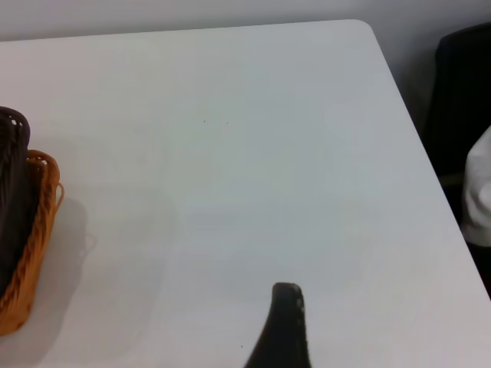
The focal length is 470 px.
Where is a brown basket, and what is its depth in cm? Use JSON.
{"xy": [16, 302], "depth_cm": 39.9}
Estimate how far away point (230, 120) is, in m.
0.640
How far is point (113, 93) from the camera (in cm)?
66.8
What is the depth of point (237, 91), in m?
0.672
